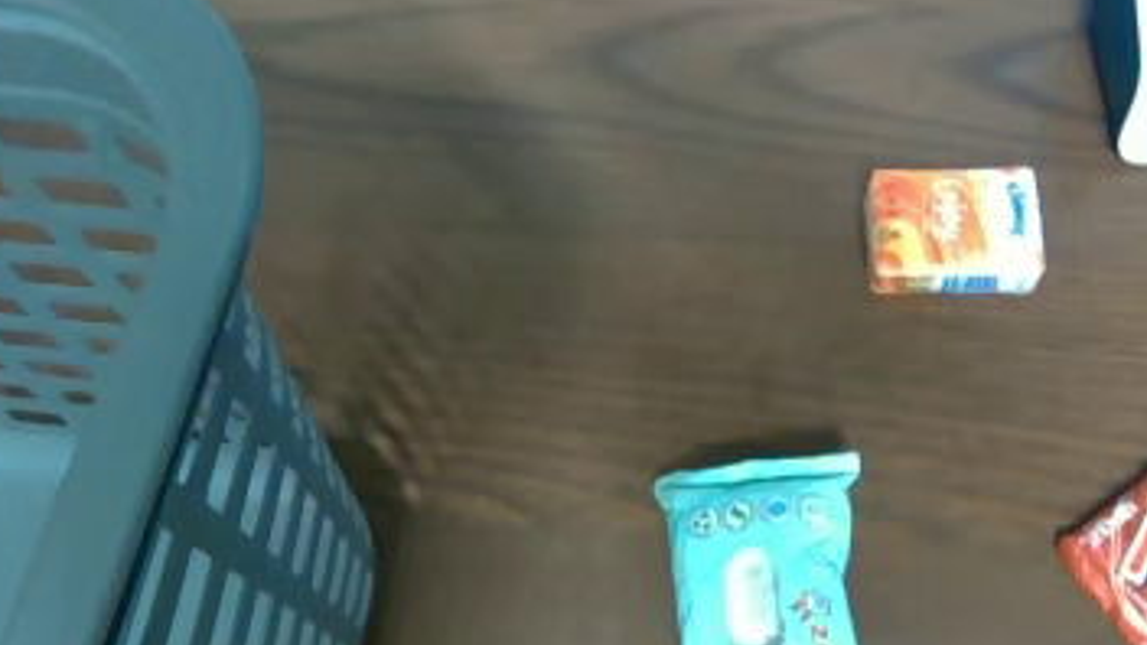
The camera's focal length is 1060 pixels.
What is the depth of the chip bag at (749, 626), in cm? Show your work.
True size ≈ 6.4 cm
Edges: (683, 632), (848, 618)
Apparent size = √((848 - 683)² + (632 - 618)²) = 166 px
Depth = focal length × true size / apparent size = 1060 × 6.4 / 166 = 40.9 cm
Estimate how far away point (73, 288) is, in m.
0.335
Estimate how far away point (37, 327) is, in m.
0.367
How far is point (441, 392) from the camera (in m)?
0.487
